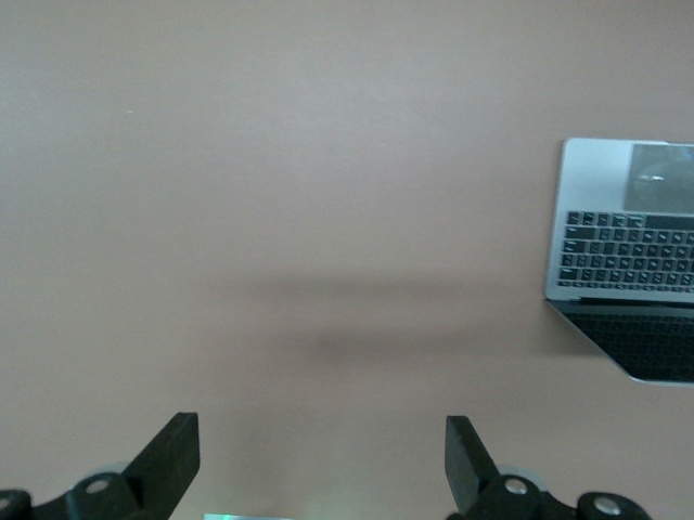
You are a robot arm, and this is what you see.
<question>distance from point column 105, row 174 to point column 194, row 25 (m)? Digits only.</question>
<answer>0.224</answer>
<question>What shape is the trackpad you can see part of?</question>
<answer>It looks rectangular.</answer>
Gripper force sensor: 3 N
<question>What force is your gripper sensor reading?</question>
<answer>The gripper force sensor reads 3 N.</answer>
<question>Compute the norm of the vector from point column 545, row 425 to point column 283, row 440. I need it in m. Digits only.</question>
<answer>0.384</answer>
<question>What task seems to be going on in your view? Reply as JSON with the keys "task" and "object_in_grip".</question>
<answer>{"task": "unclear; the open gripper is over a mostly bare surface", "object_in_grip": null}</answer>
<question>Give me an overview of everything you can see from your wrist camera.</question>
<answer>A plain beige-grey surface fills most of the view, with soft shadows across the middle. An open silver laptop with black keys is at the right, partly cut off by the edge of the photo. Two dark gripper fingers reach in from the bottom corners, and a sliver of something pale and greenish shows at the bottom edge between them.</answer>
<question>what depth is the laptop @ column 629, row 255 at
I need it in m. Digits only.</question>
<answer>0.549</answer>
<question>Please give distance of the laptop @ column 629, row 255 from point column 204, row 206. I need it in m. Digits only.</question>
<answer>0.565</answer>
